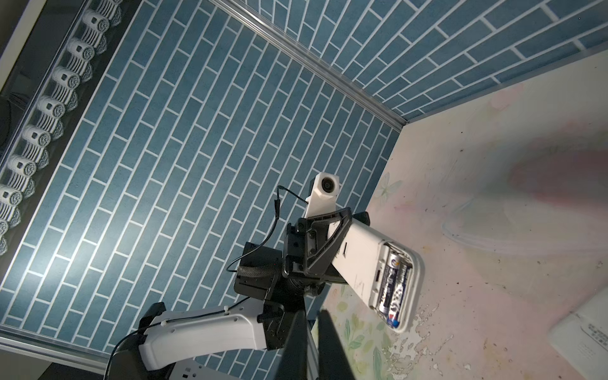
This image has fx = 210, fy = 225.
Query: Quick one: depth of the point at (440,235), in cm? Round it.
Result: approx. 41 centimeters
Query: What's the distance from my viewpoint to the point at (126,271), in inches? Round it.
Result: approx. 24 inches
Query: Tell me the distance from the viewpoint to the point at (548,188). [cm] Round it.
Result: approx. 29 centimeters
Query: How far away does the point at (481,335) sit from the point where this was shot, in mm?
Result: approx. 288 millimeters
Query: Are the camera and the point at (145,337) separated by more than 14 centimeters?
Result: yes
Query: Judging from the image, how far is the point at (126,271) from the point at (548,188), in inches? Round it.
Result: approx. 37 inches
